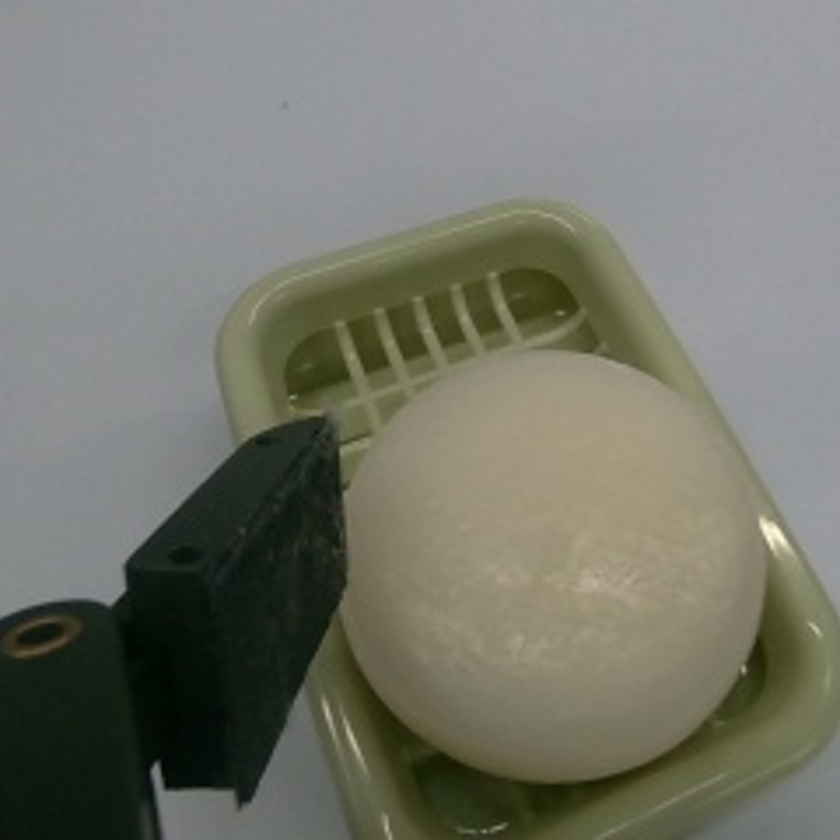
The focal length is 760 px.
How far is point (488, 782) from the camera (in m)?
0.12
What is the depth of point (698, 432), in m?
0.12
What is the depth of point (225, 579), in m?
0.07
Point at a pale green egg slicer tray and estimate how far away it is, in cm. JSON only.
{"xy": [509, 278], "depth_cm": 16.8}
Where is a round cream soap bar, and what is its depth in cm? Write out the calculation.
Pixel: (561, 568)
Edge pixels: (542, 778), (567, 355)
Size in the image = √((567 − 542)² + (778 − 355)²) = 424 px
Physical size ≈ 6.4 cm
Distance from the camera = focal length × physical size / size in the image = 760 × 6.4 / 424 = 11.5 cm
